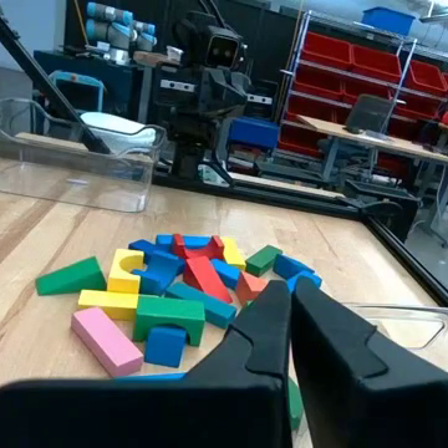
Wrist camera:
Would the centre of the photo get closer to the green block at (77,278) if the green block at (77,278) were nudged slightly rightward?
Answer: Yes
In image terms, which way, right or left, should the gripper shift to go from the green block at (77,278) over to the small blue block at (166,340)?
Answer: Right
